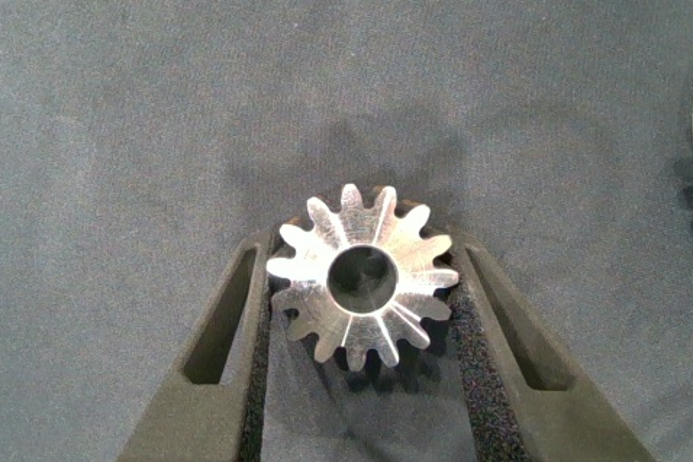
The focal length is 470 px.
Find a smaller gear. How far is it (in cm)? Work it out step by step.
Position in the image: (361, 275)
Edge pixels: (348, 184), (374, 350)
Span in the image = √((374 - 348)² + (350 - 184)²) = 168 px
Physical span ≈ 3.8 cm
Depth = focal length × physical span / span in the image = 470 × 3.8 / 168 = 10.6 cm
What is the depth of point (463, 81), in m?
0.119
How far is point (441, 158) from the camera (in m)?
0.123
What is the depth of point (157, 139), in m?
0.124
